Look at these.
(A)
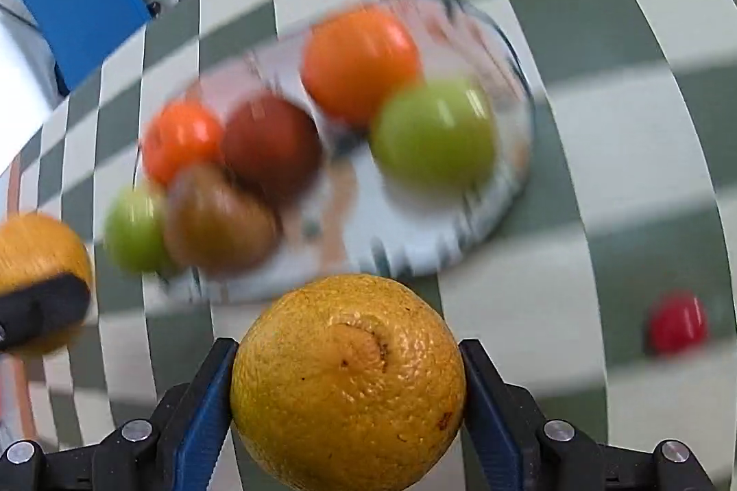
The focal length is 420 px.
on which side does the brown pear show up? left
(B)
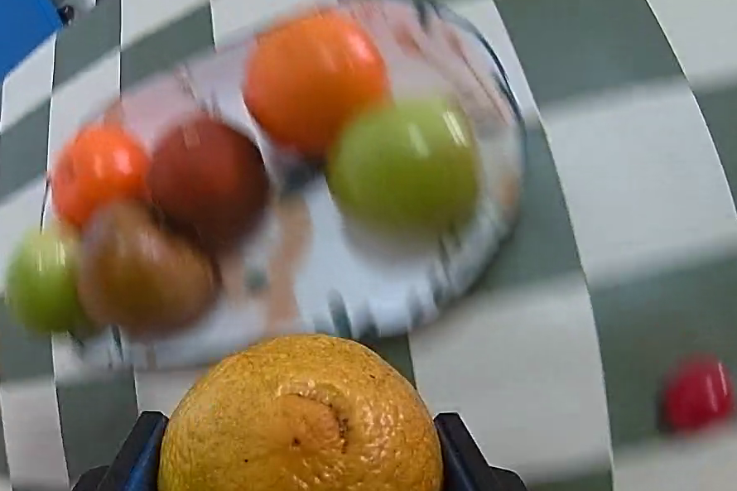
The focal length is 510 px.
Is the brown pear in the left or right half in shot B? left
